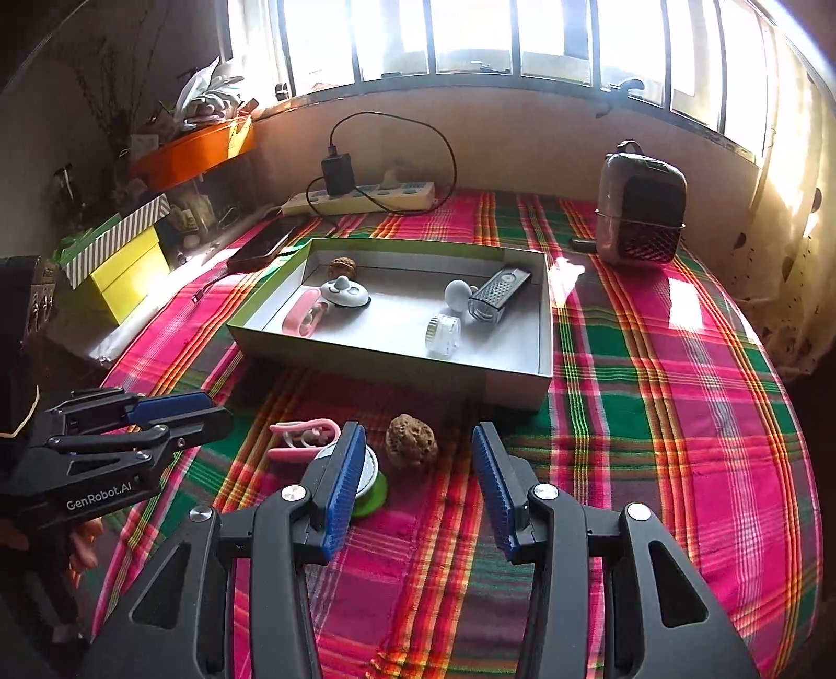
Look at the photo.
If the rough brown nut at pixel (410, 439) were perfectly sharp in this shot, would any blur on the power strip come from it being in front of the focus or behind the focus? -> behind the focus
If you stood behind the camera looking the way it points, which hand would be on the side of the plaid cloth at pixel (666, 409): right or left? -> right
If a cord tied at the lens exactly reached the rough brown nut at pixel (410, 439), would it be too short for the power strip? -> yes
